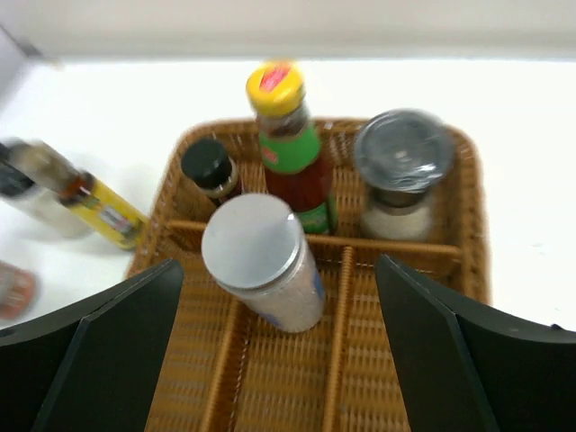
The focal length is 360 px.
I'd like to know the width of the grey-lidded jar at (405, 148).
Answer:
5.2 cm
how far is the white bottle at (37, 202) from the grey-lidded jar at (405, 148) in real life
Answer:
35.3 cm
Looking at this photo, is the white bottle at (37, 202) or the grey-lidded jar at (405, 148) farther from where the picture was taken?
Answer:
The white bottle
